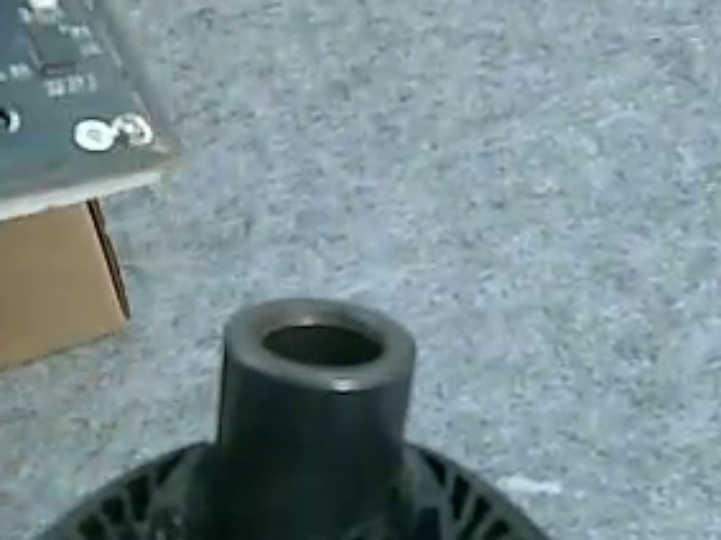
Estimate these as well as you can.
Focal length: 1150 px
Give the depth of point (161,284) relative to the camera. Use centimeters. 27.3 cm, roughly.
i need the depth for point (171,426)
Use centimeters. Somewhere near 24.9 cm.
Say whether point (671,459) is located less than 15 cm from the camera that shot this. no
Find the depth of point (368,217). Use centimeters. About 28.3 cm from the camera.
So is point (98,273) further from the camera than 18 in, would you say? no
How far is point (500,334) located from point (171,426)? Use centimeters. roughly 7.6 cm
